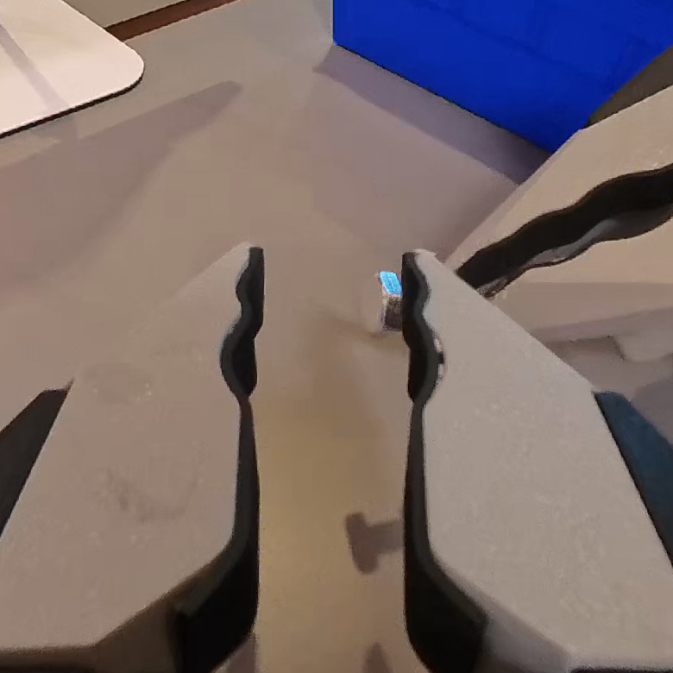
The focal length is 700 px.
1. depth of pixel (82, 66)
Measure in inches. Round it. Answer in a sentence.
The camera is separated from pixel (82, 66) by 15 inches.
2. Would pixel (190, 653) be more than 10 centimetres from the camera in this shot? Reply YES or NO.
NO
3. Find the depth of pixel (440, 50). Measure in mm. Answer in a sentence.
The camera sees pixel (440, 50) at a depth of 387 millimetres.
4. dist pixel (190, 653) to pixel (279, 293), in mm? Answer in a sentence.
The vector from pixel (190, 653) to pixel (279, 293) has a length of 227 millimetres.
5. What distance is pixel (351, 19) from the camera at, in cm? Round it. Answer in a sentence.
Along the camera's viewing axis, pixel (351, 19) is 41 centimetres out.
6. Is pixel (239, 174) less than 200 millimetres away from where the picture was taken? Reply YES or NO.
NO
